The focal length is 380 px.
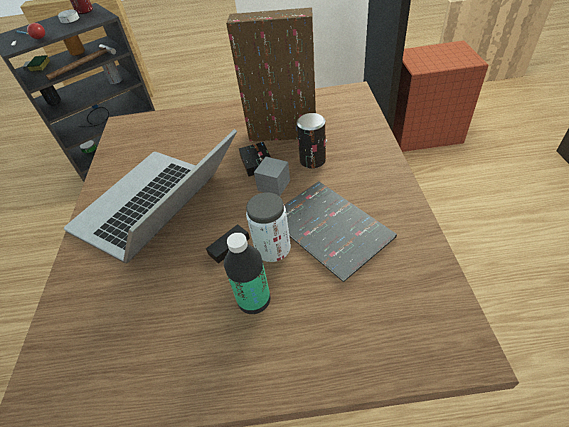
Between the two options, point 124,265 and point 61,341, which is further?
point 124,265

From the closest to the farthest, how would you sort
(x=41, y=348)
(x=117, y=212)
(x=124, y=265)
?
(x=41, y=348) < (x=124, y=265) < (x=117, y=212)

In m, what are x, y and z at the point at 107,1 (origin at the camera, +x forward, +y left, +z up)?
(2.412, 1.118, 1.343)

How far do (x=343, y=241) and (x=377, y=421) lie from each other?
0.852m

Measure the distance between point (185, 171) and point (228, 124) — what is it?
0.749 ft

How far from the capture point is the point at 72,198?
2.206m

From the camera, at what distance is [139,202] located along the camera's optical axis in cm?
90.4

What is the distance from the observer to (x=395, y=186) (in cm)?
88.1

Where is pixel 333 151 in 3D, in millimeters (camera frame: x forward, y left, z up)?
(986, -128, 161)

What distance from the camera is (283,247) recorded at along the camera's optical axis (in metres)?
0.742

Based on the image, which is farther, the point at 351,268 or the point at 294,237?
the point at 294,237

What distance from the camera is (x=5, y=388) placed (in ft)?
4.882

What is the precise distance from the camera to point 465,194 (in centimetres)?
194.8

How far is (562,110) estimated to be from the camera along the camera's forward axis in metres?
2.340

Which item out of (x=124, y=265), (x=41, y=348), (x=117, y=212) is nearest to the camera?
(x=41, y=348)

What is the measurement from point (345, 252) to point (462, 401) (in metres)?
0.933

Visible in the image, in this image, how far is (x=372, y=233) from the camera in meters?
0.782

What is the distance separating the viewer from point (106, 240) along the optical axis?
0.832 meters

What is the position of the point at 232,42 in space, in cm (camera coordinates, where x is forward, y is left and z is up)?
(84.7, 11.5, 38.0)

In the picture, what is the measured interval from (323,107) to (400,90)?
1108 mm

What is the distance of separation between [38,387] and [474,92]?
2.136 metres

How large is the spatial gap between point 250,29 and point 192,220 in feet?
1.438

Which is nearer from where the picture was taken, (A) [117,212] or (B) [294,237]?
(B) [294,237]
